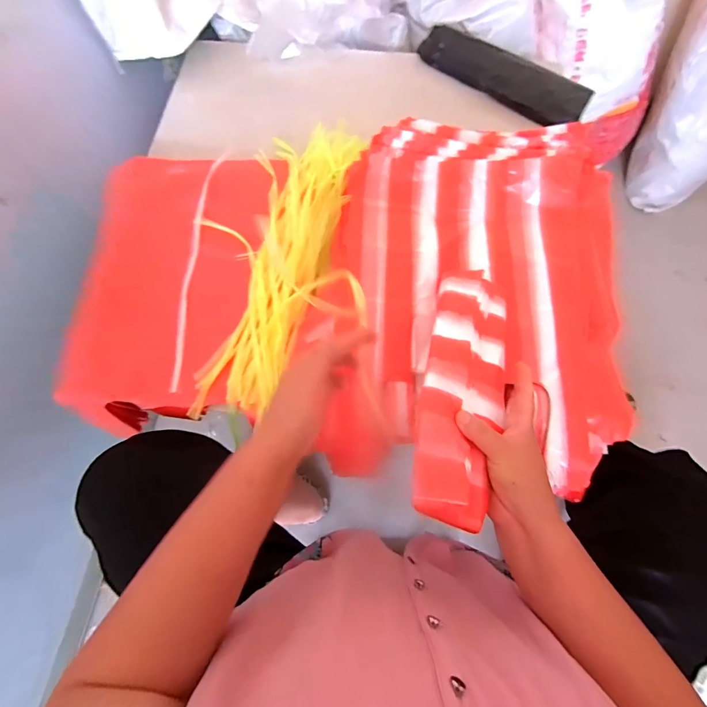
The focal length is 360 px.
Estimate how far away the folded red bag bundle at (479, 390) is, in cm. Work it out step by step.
Opposite edges: (481, 272), (433, 519)
Real size ≈ 27.6 cm
Size in the image = √((481 − 433)² + (519 − 272)²) = 252 px
Depth = focal length × real size / size in the image = 360 × 27.6 / 252 = 39.4 cm
